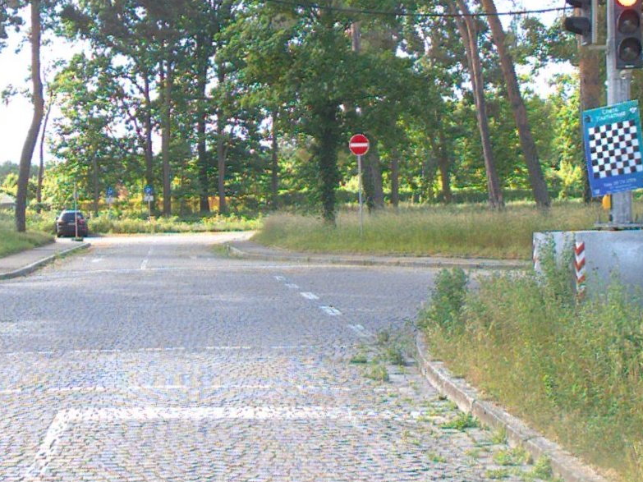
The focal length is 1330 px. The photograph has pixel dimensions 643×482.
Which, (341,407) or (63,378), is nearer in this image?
(341,407)

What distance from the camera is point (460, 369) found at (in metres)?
11.2

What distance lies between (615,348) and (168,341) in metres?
6.55

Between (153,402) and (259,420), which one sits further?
(153,402)

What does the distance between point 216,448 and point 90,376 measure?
3678 millimetres

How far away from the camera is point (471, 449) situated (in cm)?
871

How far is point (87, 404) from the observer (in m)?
10.2

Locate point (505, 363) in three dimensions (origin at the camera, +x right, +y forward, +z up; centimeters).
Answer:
(144, 1063, -91)

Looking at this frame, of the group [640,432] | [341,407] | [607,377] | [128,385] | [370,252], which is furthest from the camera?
[370,252]

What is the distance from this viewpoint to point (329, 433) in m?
8.98

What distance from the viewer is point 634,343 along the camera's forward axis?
9.41 m

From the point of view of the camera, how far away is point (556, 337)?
33.9ft

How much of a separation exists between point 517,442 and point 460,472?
3.71 feet

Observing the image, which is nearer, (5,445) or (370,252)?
(5,445)

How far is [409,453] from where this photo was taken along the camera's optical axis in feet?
27.8

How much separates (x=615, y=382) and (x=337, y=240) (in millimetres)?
30934

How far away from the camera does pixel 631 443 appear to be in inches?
303

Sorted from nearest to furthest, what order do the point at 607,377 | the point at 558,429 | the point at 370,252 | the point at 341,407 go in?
the point at 558,429 → the point at 607,377 → the point at 341,407 → the point at 370,252

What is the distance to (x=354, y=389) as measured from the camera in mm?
11262

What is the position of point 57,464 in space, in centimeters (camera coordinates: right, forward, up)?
(-158, 783, -127)

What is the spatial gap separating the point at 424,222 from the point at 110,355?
24.2 meters

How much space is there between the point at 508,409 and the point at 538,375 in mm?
444

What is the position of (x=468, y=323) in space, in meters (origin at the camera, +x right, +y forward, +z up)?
(1.30, 12.07, -0.70)
